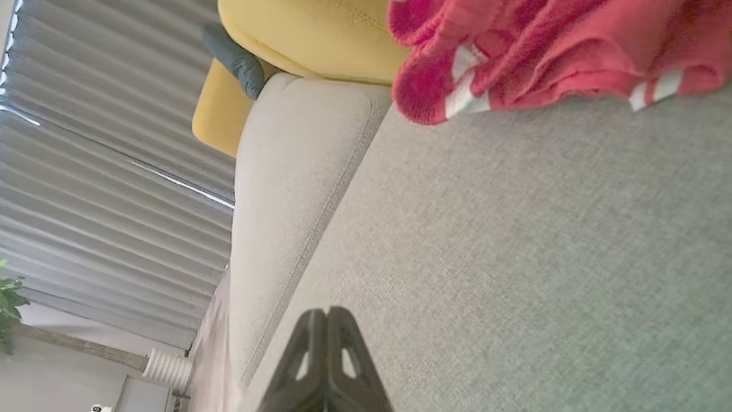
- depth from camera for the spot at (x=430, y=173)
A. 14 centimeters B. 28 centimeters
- B
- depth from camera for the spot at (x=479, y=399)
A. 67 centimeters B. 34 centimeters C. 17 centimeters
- C
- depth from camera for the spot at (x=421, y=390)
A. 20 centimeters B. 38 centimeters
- A
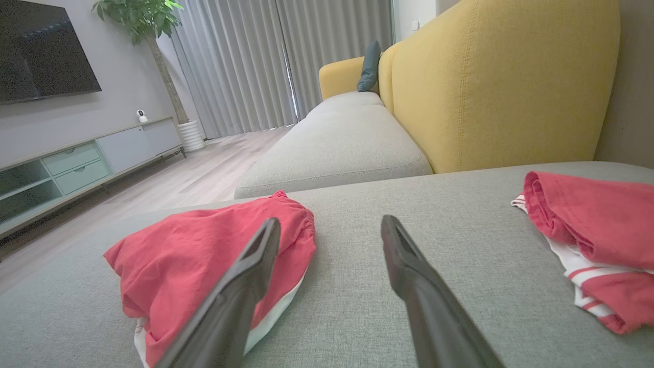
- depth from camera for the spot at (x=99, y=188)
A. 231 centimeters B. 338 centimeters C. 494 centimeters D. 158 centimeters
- A
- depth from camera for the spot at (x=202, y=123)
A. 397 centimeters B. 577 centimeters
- A
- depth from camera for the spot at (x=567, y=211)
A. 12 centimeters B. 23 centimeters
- B
